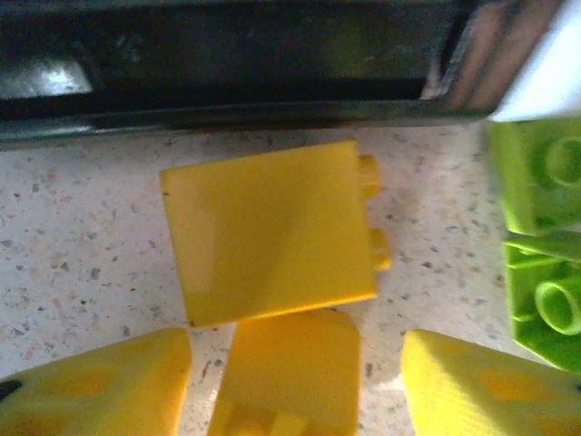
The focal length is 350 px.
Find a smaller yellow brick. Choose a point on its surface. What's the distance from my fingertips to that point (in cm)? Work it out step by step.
Where the fingertips would meet: at (295, 347), depth ≈ 9.3 cm
Smaller yellow brick: at (286, 372), depth ≈ 7.7 cm
Forward = object depth - fingertip depth = 7.7 - 9.3 = -1.6 cm
Right of the fingertips ≈ -0.2 cm
Down from the fingertips ≈ 0.0 cm
Distance = √(forward² + right² + down²) = √((-1.6)² + (-0.2)² + 0.0²) = 1.6 cm
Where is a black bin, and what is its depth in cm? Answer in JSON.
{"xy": [228, 54], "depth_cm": 5.9}
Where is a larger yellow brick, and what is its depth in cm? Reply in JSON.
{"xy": [273, 232], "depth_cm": 6.8}
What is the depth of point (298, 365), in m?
0.078
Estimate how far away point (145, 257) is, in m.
0.098
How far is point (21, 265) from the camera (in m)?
0.096
